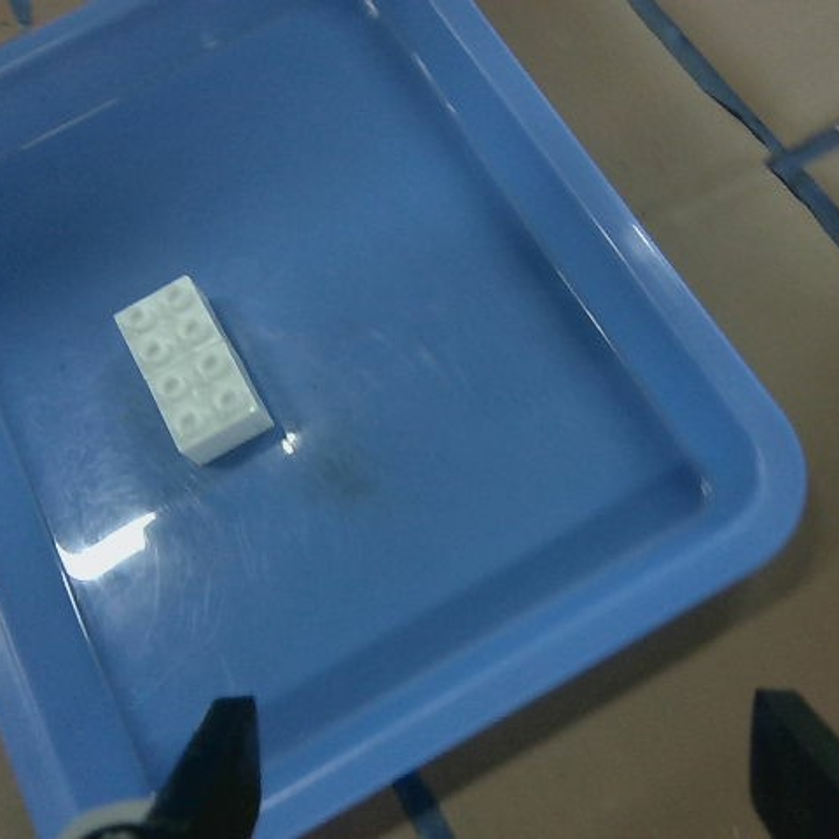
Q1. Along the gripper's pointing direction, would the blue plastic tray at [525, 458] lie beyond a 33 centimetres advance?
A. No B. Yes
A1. A.

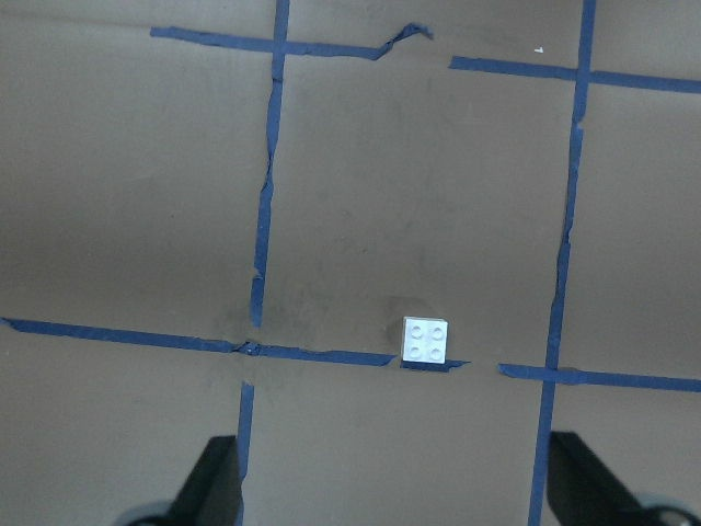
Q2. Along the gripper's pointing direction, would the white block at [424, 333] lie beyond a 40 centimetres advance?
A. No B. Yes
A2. A.

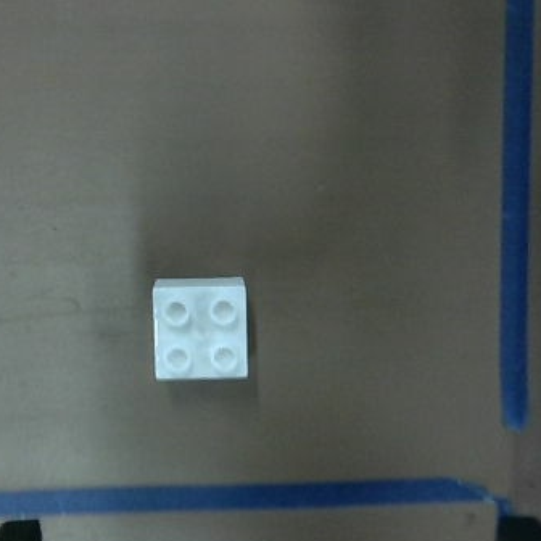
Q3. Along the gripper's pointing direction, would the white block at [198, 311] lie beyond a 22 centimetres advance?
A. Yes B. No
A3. B.

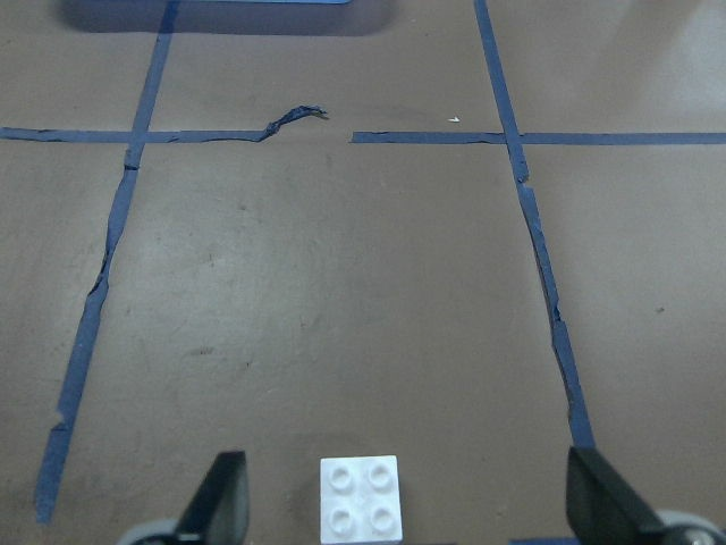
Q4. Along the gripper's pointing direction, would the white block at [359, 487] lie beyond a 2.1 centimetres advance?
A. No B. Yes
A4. B.

